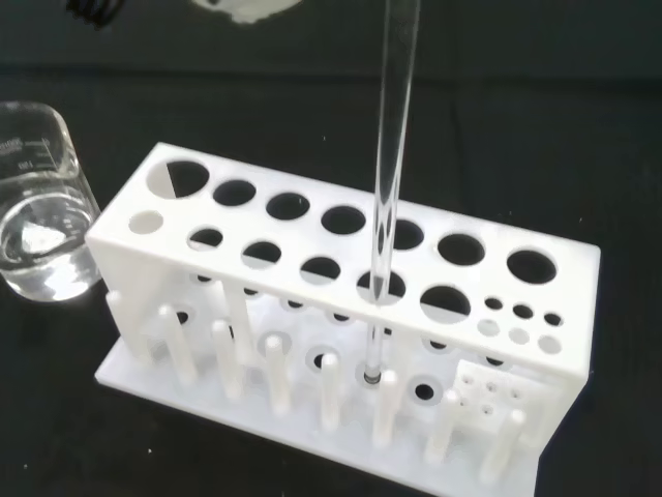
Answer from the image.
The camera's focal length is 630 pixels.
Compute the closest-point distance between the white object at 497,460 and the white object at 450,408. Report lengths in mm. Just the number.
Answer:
16
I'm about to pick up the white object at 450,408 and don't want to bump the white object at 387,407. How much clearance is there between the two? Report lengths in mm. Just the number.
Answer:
16
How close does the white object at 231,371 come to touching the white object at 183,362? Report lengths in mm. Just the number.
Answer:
18
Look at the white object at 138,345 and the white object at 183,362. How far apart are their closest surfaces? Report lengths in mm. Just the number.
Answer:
18
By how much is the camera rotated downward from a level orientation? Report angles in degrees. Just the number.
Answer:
50
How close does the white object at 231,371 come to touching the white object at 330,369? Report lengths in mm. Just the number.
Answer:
44
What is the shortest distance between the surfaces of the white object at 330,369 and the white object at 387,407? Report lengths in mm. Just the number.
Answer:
17
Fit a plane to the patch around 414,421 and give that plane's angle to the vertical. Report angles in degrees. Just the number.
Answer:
88
